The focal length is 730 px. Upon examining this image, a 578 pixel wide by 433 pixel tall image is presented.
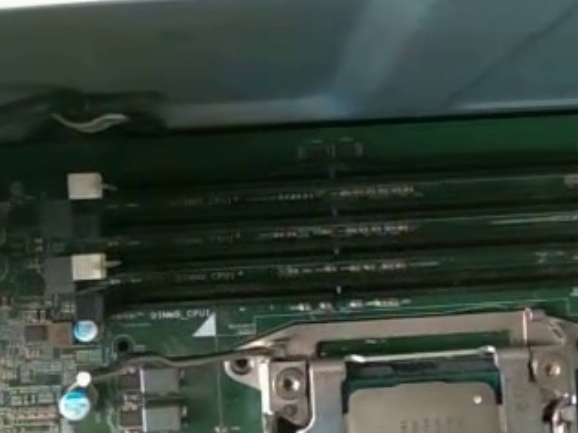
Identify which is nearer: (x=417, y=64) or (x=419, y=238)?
(x=417, y=64)

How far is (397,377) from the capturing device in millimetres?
194

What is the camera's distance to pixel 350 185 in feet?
0.649

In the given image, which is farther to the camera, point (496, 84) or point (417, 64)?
point (496, 84)

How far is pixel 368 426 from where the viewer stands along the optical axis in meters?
0.190

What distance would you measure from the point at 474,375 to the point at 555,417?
0.079ft

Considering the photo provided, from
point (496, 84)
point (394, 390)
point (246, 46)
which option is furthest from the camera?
point (394, 390)

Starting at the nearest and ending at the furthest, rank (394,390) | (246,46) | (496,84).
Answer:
(246,46), (496,84), (394,390)

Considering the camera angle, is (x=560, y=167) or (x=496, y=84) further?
(x=560, y=167)

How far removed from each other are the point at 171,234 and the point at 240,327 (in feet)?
0.104

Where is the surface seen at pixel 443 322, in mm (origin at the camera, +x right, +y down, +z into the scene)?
(42, 29, 197)

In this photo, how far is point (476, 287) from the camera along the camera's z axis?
0.648 ft

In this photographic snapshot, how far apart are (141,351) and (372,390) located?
0.063 metres

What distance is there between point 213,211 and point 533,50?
9.6 cm

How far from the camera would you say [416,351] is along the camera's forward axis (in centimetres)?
19.6

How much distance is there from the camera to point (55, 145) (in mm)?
198

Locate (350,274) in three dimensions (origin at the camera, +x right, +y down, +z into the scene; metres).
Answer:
(0.016, 0.016, 0.197)

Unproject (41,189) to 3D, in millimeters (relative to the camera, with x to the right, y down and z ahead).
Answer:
(-69, -8, 198)

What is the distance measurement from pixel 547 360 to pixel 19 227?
0.483 feet

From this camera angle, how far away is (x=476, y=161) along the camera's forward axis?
0.199 m

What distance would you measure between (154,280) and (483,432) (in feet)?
0.315

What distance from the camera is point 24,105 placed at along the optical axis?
0.157 m

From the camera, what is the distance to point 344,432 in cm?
19.1
